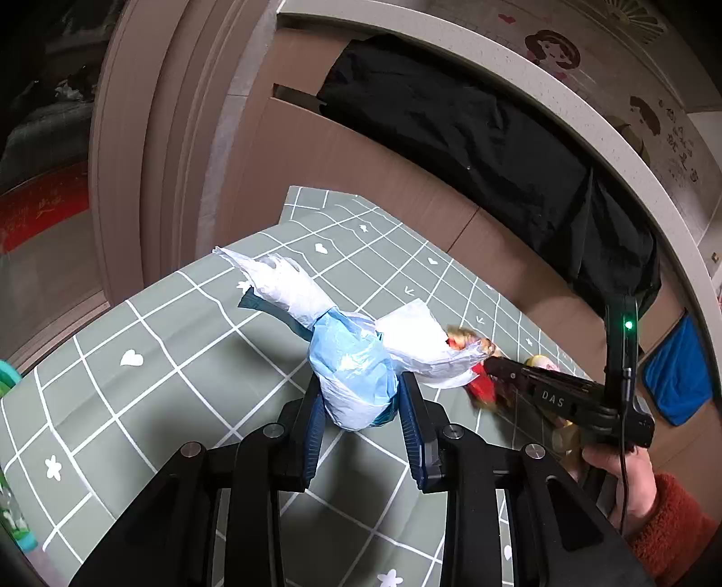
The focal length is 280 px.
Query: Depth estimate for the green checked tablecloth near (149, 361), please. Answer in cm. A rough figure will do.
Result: 12 cm
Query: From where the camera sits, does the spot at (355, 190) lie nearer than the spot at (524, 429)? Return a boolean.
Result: false
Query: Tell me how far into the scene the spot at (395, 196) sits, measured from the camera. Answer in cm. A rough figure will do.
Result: 42 cm
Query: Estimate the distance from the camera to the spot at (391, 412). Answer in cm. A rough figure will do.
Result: 11 cm
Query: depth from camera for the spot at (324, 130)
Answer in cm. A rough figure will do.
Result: 41 cm
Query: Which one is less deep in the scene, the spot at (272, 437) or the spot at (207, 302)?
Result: the spot at (272, 437)
